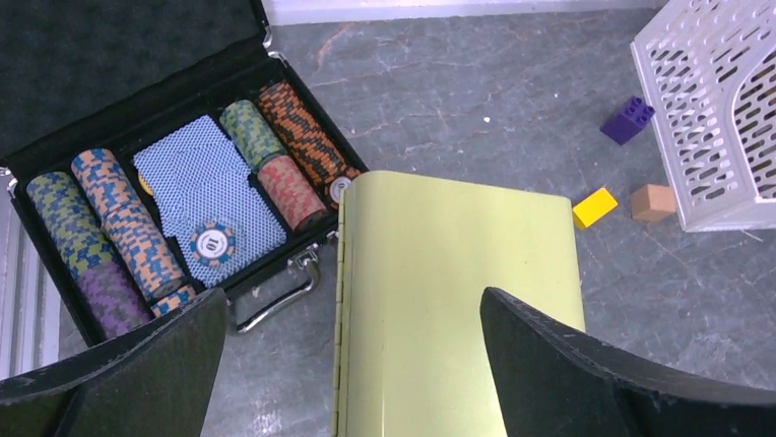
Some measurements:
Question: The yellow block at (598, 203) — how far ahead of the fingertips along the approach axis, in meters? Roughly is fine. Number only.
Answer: 0.26

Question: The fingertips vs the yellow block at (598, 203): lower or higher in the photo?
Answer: lower

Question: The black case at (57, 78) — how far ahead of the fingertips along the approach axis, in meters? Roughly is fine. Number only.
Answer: 0.29

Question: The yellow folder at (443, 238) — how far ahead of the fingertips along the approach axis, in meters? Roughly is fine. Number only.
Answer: 0.09

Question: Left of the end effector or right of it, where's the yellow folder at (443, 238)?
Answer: right

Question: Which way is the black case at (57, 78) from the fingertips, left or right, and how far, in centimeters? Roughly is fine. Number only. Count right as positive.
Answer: -27

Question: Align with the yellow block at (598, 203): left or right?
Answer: right

